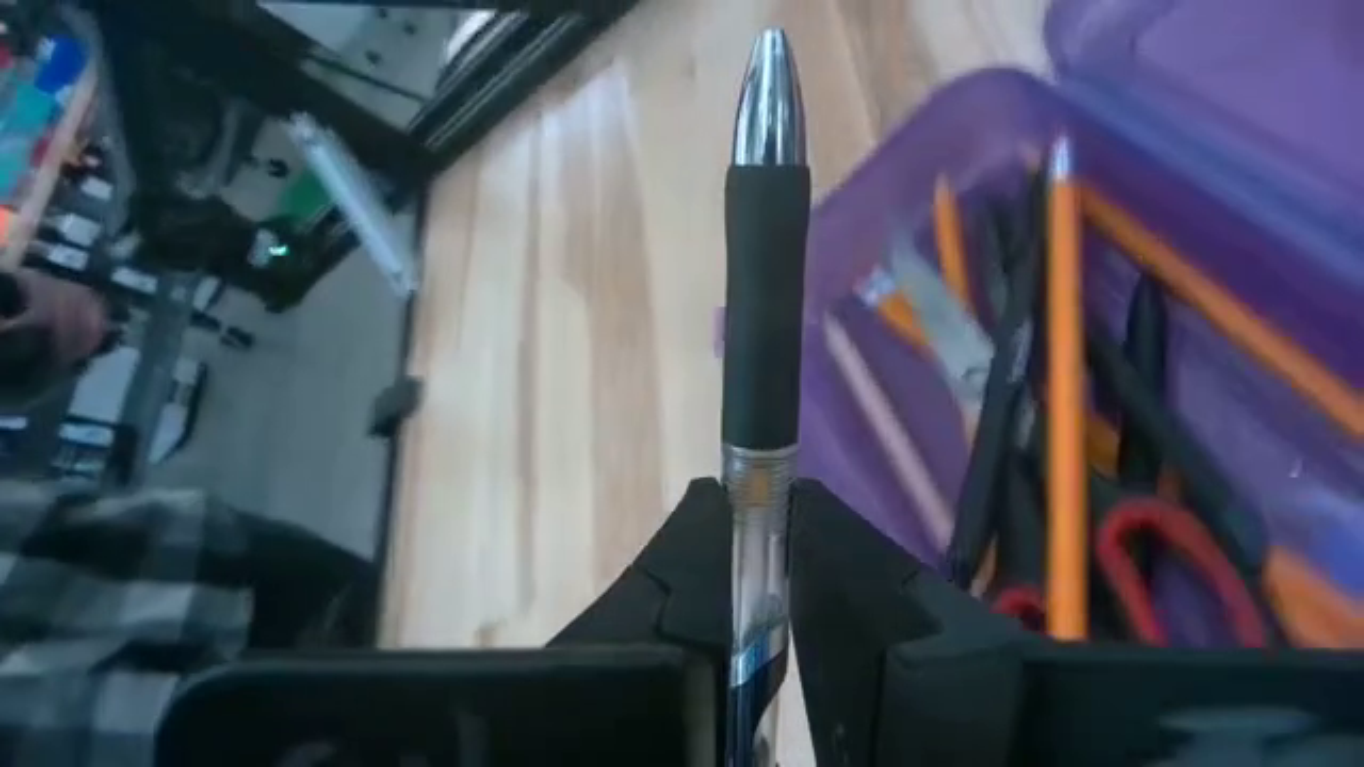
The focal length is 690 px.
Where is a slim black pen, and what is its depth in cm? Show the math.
Location: (770, 173)
Endpoints: (723, 398), (797, 398)
Size in pixels = 797 − 723 = 74 px
Physical size ≈ 1.0 cm
Depth = focal length × physical size / size in pixels = 690 × 1.0 / 74 = 9.3 cm
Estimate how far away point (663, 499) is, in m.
0.31
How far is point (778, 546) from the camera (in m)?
0.09
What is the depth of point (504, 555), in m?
0.37
